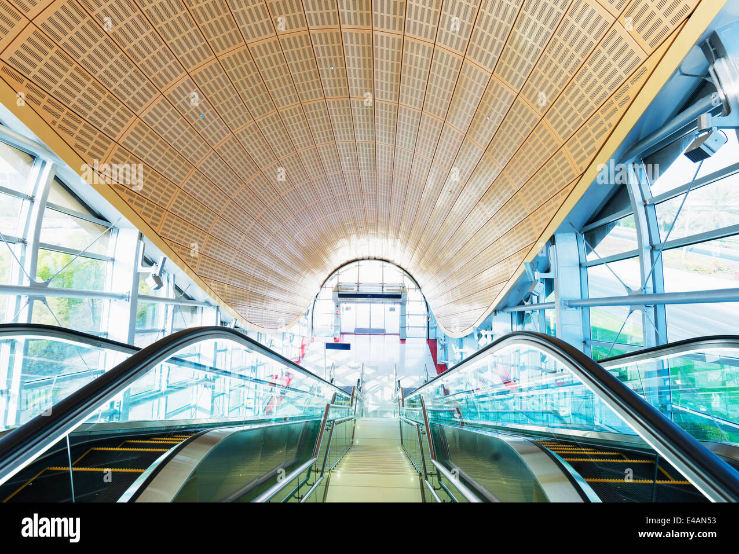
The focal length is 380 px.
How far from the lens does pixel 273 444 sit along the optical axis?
3967 mm

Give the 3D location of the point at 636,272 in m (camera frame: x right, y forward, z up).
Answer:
(6.11, 8.65, 0.10)

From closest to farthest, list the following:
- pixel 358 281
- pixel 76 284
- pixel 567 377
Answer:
1. pixel 567 377
2. pixel 76 284
3. pixel 358 281

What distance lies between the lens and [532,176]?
860 centimetres

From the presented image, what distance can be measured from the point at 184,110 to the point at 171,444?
25.5ft

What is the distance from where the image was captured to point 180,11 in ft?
22.1

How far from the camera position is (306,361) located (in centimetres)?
2751

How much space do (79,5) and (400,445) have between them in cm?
1112

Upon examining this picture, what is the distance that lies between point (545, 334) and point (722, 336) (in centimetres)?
194

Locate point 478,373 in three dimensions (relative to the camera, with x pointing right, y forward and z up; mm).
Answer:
(1582, 5483, -1402)

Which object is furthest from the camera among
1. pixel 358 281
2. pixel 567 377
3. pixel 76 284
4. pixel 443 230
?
pixel 358 281

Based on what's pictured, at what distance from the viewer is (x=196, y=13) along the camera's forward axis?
6855 mm

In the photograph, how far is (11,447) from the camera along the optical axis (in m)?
1.45

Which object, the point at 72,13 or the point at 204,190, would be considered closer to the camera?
the point at 72,13

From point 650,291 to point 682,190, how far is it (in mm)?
2082

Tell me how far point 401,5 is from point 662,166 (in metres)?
6.02

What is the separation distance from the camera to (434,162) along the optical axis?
11597mm

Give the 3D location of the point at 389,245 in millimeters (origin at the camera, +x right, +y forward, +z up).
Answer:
(1268, 23987, 2018)

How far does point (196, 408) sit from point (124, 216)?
6.82 meters

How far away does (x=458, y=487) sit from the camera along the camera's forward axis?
369cm

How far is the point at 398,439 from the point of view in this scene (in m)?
10.8

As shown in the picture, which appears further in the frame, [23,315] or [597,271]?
[597,271]

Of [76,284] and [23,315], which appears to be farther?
[76,284]
